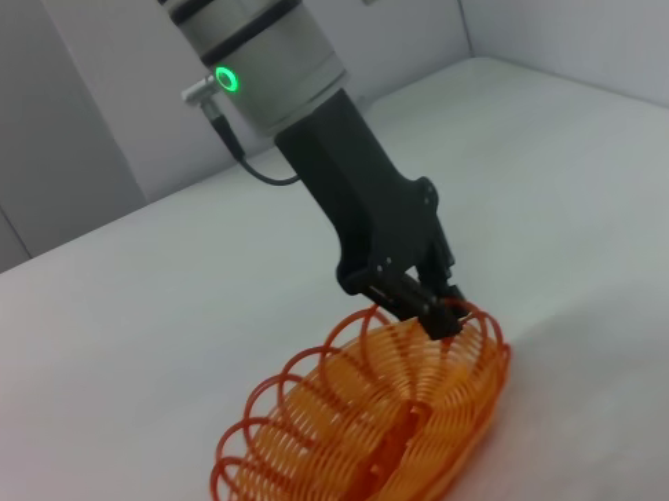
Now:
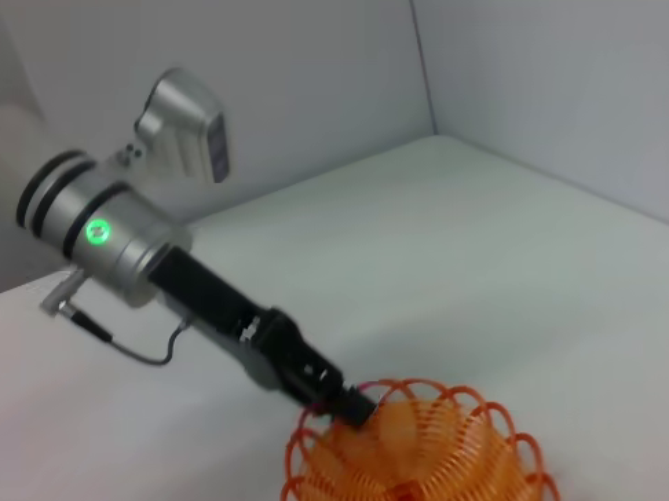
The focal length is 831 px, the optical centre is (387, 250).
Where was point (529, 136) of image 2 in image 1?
[571, 48]
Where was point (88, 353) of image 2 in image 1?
[145, 301]
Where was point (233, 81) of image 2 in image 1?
hidden
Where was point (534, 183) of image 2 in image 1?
[580, 97]
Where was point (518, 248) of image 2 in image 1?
[567, 164]
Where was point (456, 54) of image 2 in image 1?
out of view
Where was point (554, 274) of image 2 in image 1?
[607, 187]
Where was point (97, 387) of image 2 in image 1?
[156, 333]
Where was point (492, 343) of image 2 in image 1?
[547, 262]
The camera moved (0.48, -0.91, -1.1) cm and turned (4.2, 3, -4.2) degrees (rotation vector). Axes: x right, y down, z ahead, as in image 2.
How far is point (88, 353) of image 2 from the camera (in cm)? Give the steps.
Match in image 1: (145, 301)
Lens distortion: small
With the camera's turn undone = (145, 301) rotated by (-4.2, -3, 4.2) degrees = (90, 344)
Shift in y = 344 - 353 = -9 px, too small to triangulate
Estimated depth ≈ 73.2 cm
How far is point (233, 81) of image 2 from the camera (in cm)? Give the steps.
Match in image 1: hidden, so can't triangulate
Estimated depth ≈ 92.5 cm
